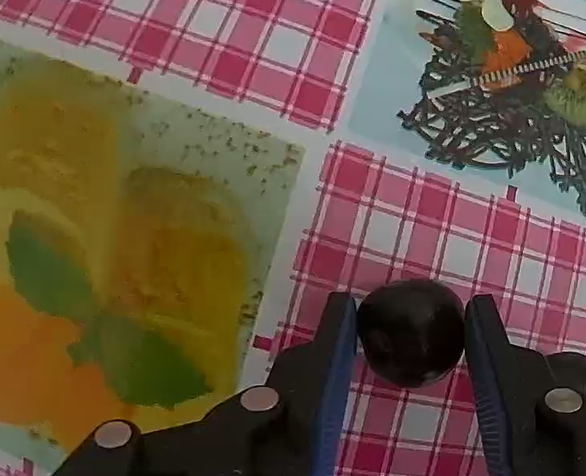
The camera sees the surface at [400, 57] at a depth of 0.144 m.
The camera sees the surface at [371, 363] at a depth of 0.122 m.
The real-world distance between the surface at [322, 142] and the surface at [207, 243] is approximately 0.043 m.
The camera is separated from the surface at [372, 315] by 0.118 m.
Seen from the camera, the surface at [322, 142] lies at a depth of 0.138 m.
